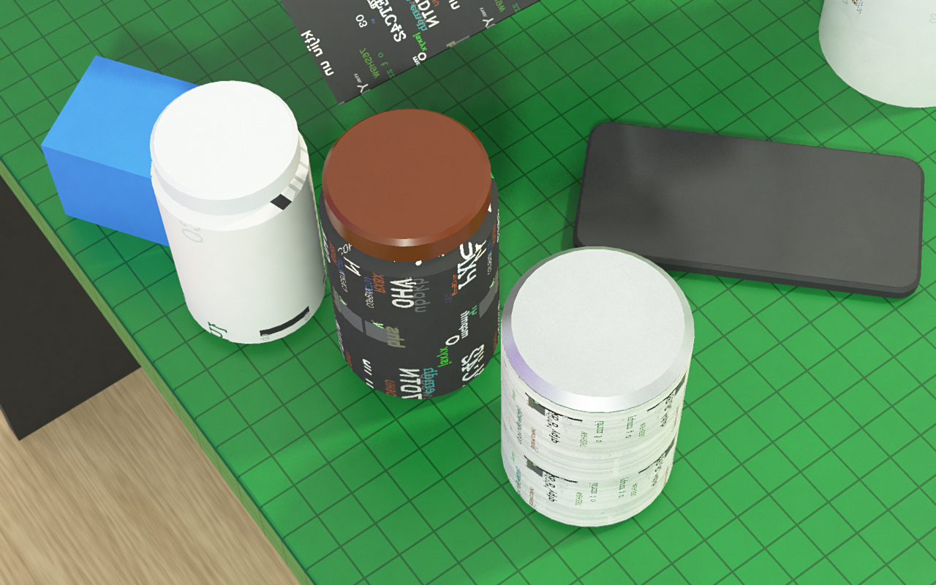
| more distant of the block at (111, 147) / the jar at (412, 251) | block |
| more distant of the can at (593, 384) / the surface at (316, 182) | surface at (316, 182) |
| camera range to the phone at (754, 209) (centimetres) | 84.2 |
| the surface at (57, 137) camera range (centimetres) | 81.3 |
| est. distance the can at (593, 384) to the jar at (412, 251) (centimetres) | 8.7 |
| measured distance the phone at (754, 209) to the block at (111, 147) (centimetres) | 29.4 |
